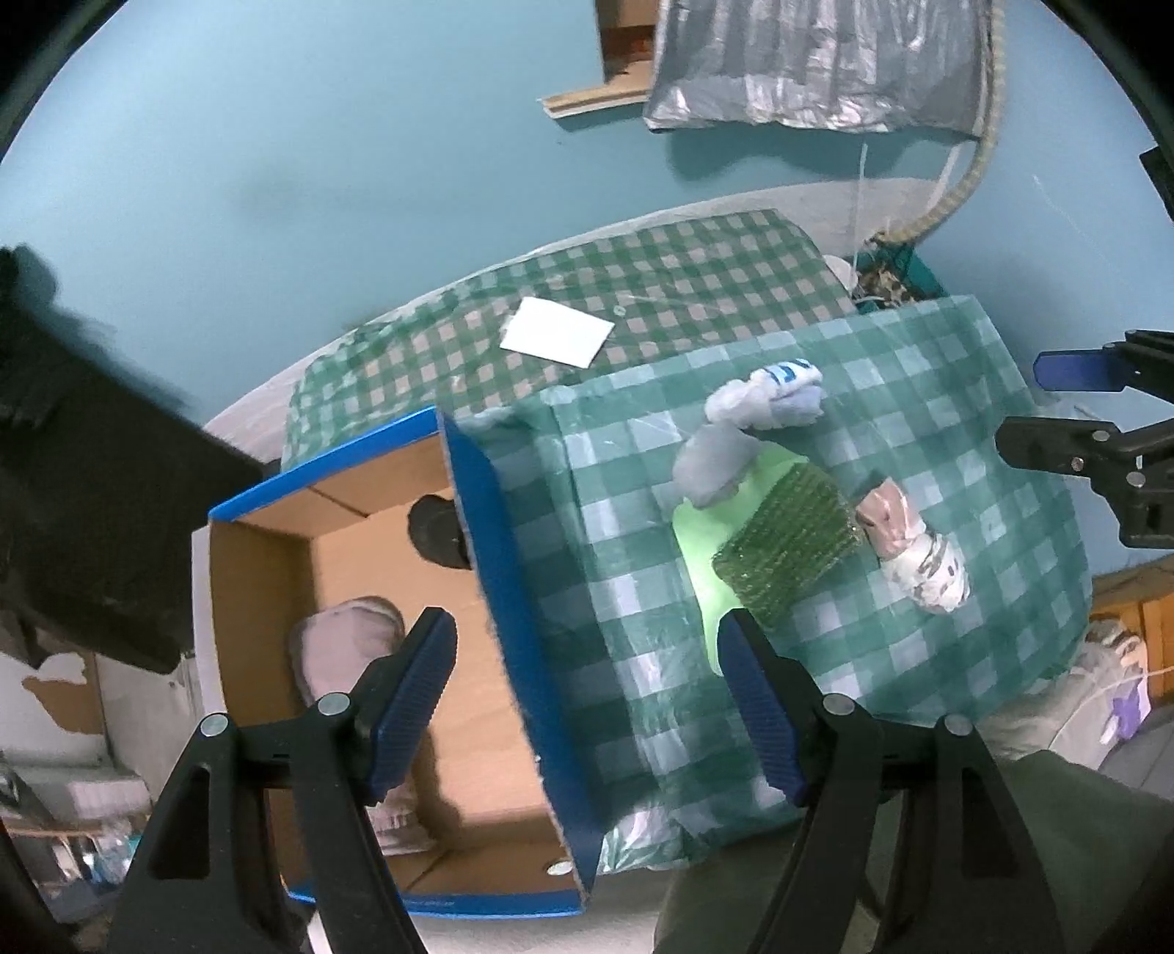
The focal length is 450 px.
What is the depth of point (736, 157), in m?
0.683
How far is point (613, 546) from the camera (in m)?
0.332
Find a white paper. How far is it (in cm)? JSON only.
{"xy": [544, 329], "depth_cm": 79.1}
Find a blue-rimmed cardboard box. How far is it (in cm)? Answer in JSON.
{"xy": [320, 534], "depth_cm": 36.6}
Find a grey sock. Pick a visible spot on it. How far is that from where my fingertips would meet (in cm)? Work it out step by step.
Where the fingertips would meet: at (583, 611), depth: about 13.1 cm
Grey sock: at (715, 459), depth: about 30.2 cm
Forward = object depth - fingertip depth = 30.2 - 13.1 = 17.1 cm
Right of the fingertips: about 9.1 cm
Down from the fingertips: about -5.9 cm
Straight-line distance = sqrt(forward^2 + right^2 + down^2) = sqrt(17.1^2 + 9.1^2 + (-5.9)^2) = 20.2 cm
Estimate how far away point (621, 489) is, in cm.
34.5
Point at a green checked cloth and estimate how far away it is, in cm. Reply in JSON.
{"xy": [682, 286], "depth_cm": 79.9}
